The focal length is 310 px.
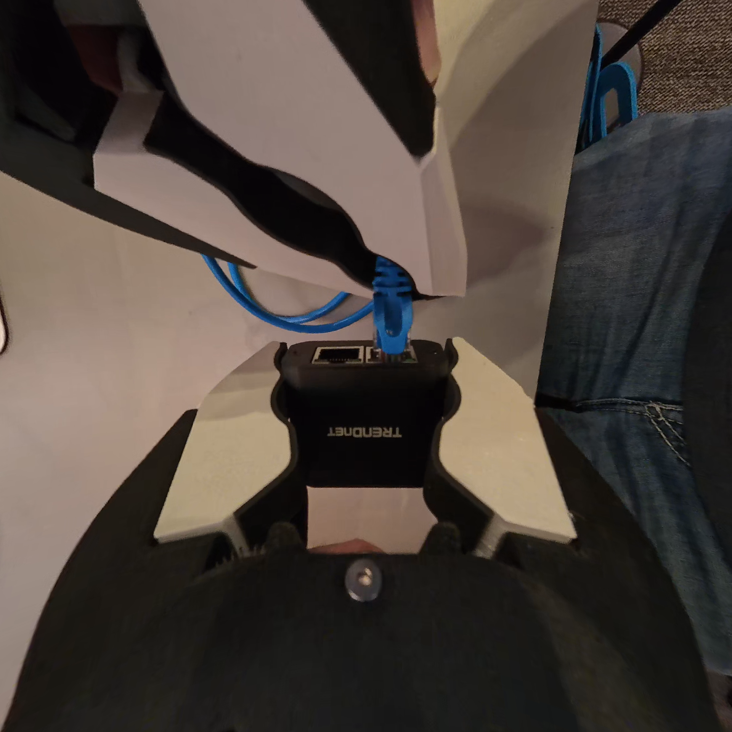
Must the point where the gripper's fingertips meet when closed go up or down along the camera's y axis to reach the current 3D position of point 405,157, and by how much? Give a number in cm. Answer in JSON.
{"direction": "up", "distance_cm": 2.5}

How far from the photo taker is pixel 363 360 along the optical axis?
0.099 metres

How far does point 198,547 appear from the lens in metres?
0.057

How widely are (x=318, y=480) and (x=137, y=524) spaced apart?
5.7 centimetres

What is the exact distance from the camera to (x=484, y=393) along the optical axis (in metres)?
0.094

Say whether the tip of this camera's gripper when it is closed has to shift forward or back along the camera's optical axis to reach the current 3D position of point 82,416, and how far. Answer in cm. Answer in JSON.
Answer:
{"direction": "forward", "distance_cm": 14.2}

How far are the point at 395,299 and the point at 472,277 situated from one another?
0.149 meters

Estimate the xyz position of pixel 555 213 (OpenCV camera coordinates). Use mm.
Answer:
(125, -100, 203)

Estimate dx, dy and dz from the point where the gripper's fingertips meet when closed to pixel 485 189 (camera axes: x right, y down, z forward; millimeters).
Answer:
(79, -107, 61)

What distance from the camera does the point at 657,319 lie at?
0.229 meters

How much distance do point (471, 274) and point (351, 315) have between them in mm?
90

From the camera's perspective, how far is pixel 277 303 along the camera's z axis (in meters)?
0.240

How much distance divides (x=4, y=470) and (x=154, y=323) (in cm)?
24.4

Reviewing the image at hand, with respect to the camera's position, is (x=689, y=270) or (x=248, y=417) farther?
(x=689, y=270)

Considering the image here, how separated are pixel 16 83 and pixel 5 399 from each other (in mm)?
384

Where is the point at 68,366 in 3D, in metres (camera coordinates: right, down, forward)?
(-0.266, 0.000, 0.275)

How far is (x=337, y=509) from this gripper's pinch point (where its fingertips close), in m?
0.193

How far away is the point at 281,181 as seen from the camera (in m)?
0.080

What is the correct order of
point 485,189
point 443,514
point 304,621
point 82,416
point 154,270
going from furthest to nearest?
1. point 82,416
2. point 154,270
3. point 485,189
4. point 443,514
5. point 304,621

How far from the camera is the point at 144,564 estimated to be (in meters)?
0.054

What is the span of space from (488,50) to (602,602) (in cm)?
27.1

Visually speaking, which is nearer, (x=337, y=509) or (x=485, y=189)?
(x=485, y=189)

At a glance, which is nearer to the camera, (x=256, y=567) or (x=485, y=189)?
(x=256, y=567)

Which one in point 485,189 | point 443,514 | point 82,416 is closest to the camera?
point 443,514

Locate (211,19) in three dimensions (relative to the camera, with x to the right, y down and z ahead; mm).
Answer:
(-19, -43, 38)

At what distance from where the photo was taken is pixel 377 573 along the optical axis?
0.050m

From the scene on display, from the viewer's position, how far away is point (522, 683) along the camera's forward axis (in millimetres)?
39
